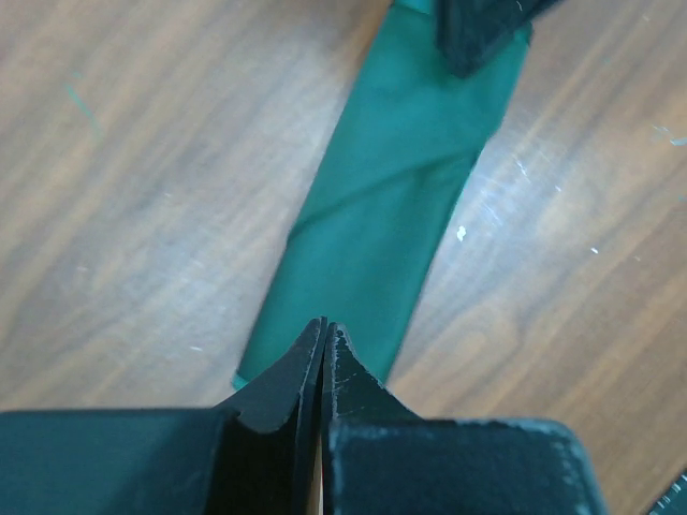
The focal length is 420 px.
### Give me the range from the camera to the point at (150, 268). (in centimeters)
24.3

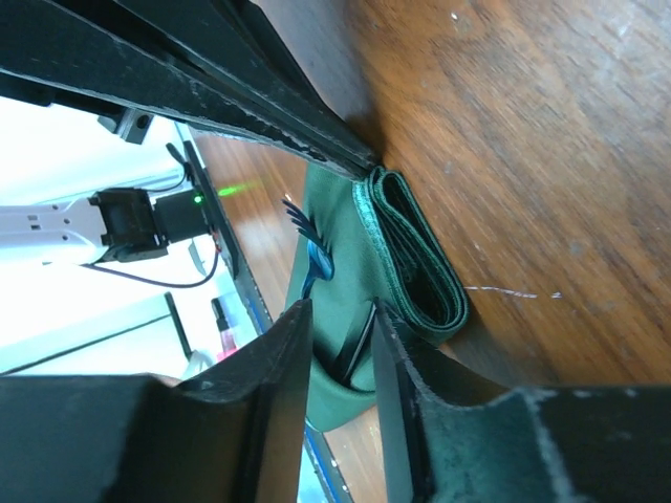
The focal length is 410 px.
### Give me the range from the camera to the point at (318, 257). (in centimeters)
19.9

